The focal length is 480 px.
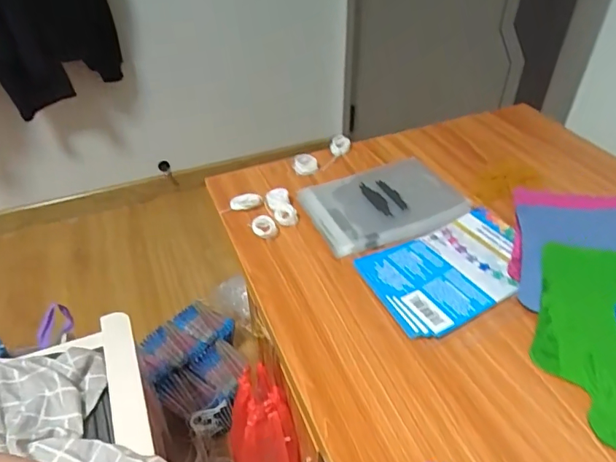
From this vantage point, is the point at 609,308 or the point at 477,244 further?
the point at 477,244

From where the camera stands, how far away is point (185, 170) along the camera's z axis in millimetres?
1977

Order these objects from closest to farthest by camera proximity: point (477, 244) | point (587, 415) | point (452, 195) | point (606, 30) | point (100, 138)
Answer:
point (587, 415) < point (477, 244) < point (452, 195) < point (606, 30) < point (100, 138)

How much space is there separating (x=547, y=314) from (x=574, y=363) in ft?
0.182

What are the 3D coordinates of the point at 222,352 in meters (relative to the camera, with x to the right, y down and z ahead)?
(-0.222, 0.316, 1.244)

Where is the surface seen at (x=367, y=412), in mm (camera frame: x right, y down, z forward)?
(49, 151, 398)

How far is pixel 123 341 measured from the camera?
92.8 cm

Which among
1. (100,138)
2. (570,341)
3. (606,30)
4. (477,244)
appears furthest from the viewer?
(100,138)

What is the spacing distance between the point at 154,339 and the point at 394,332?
93.2 centimetres

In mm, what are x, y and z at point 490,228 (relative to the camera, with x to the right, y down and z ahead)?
(217, -3, 566)

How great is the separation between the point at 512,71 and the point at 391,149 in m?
0.626

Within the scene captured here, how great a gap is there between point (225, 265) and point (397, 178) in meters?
1.330

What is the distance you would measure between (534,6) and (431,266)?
842 millimetres

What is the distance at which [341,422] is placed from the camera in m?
0.392

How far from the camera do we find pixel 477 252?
0.539m

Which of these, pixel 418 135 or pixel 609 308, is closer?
pixel 609 308

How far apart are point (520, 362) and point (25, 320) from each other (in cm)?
184.1

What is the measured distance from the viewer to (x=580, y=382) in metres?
0.417

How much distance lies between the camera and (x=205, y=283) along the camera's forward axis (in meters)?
1.893

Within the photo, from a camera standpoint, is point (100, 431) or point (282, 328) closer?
point (282, 328)

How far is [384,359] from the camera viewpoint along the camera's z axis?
44.1 centimetres

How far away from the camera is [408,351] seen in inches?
17.46

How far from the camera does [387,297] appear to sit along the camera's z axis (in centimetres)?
48.5
